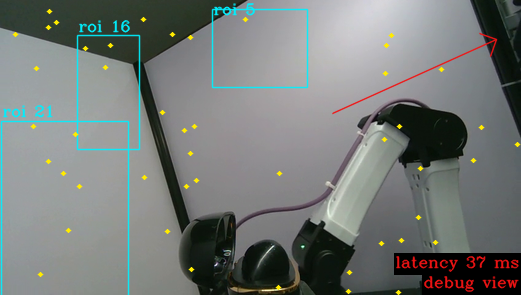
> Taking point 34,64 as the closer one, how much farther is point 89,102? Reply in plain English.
The depth of point 89,102 exceeds that of point 34,64 by 11.3cm.
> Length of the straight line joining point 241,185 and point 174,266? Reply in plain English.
The actual distance between point 241,185 and point 174,266 is close to 35.3cm.
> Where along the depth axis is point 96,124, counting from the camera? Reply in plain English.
Point 96,124 is at a depth of 80.3cm.
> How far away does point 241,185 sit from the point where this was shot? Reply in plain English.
Point 241,185 sits 89.9cm from the camera.
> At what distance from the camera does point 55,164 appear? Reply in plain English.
The picture puts point 55,164 at a depth of 66.9cm.
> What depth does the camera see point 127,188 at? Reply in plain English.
The camera sees point 127,188 at a depth of 83.5cm.
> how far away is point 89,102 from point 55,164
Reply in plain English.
The vector from point 55,164 to point 89,102 has a length of 23.1cm.
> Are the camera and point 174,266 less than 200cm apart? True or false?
true
